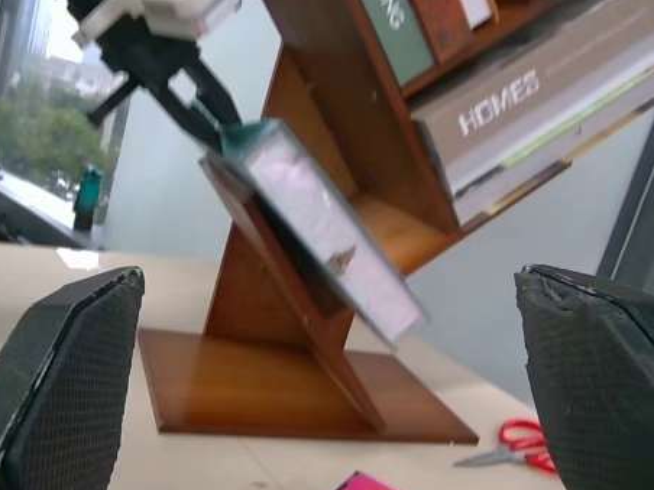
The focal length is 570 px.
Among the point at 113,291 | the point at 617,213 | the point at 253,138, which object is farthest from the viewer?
the point at 617,213

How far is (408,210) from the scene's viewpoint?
450 millimetres

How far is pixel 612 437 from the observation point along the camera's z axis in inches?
3.01

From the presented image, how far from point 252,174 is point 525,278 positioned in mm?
248

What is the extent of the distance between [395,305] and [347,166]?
0.157 meters

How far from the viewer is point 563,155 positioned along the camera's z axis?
17.38 inches

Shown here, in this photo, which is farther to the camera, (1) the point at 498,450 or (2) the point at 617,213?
(2) the point at 617,213

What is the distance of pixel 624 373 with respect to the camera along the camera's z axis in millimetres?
74

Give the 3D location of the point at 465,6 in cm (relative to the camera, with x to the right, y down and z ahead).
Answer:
(9.0, -15.6, 37.4)

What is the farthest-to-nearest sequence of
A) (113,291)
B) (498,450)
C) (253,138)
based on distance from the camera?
(498,450) > (253,138) > (113,291)

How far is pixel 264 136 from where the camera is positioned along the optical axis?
33.5 centimetres

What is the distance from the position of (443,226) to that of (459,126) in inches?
2.87

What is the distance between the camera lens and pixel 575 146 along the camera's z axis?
0.444 metres

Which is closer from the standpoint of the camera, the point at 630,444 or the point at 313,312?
the point at 630,444

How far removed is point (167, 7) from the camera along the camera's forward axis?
11.28 inches

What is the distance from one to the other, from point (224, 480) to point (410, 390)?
0.827ft

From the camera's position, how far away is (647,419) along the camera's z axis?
7.0cm

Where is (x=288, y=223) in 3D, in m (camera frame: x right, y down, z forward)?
(-0.024, -0.014, 0.353)

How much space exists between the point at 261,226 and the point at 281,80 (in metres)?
0.148

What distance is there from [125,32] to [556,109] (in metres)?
0.301

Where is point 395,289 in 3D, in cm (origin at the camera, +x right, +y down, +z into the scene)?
(4.6, 3.0, 39.1)

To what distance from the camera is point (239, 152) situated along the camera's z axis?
33.5cm

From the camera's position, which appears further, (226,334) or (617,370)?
(226,334)
